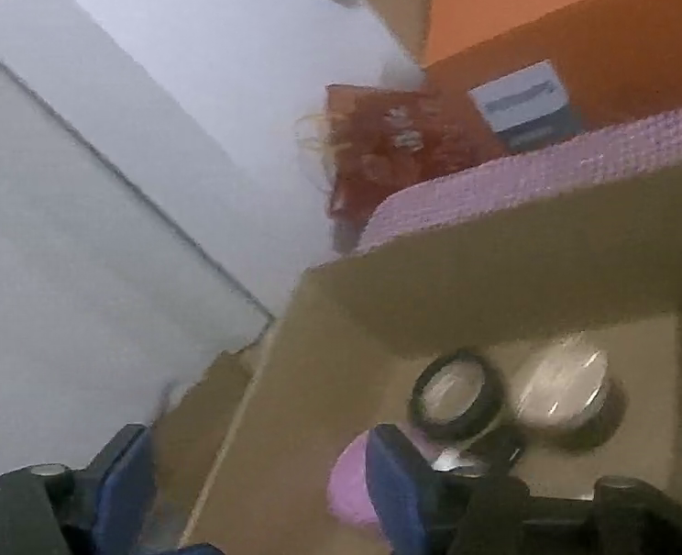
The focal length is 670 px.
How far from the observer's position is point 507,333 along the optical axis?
0.439m

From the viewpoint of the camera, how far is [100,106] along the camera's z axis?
113.9cm

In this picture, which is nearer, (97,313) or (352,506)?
(352,506)

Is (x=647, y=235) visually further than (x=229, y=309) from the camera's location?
No

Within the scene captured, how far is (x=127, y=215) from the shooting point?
132.3 centimetres

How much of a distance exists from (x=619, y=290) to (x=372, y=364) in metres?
0.186

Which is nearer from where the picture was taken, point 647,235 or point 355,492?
point 647,235

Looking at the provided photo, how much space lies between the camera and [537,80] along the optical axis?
64.6 centimetres

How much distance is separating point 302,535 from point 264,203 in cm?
87.0

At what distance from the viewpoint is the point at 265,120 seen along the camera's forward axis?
1.219m

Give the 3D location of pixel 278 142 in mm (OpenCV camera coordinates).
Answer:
(-111, -244, 1231)

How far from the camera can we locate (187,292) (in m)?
1.418

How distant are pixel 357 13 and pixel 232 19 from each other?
1.278 feet

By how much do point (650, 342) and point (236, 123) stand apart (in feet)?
3.025

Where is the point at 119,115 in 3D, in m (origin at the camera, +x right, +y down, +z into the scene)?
(-0.382, -0.285, 1.137)

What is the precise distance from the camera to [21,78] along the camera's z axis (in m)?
1.138

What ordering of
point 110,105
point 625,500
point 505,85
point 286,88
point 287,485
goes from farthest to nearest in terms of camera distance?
point 286,88
point 110,105
point 505,85
point 287,485
point 625,500

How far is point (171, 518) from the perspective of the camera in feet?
4.255

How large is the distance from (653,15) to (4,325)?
1.113 metres

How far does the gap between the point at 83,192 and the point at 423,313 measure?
0.990 meters

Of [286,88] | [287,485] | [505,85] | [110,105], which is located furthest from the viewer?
[286,88]

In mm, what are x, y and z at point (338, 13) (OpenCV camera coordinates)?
(4, -584, 1453)

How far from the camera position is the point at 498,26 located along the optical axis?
630mm
